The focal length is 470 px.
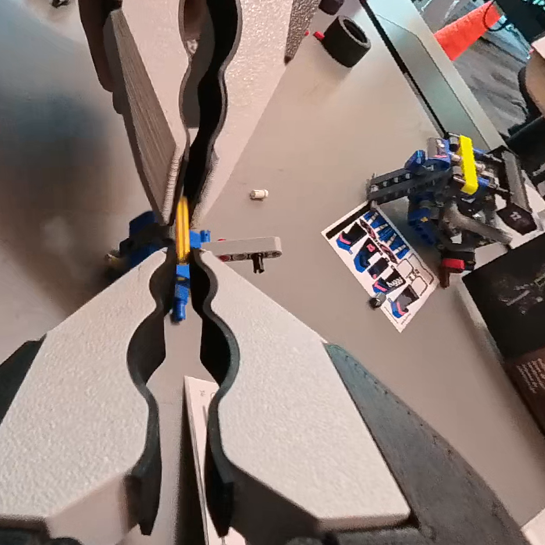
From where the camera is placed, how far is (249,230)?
269 mm

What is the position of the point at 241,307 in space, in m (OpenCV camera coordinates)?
(-0.008, 0.008, 0.105)

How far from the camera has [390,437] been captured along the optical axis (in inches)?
3.10

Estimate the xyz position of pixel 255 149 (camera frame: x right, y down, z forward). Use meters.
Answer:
(-0.014, -0.080, 0.315)

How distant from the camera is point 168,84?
0.143 m

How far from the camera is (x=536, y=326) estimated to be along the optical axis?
0.353 metres

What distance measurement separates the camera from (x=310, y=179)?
33.8 cm

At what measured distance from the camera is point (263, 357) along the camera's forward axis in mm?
91

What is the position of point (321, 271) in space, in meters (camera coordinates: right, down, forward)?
(0.026, 0.000, 0.291)

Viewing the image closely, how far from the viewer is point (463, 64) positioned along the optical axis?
3909 mm

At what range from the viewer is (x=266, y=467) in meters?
0.070

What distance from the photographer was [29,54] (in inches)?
8.95
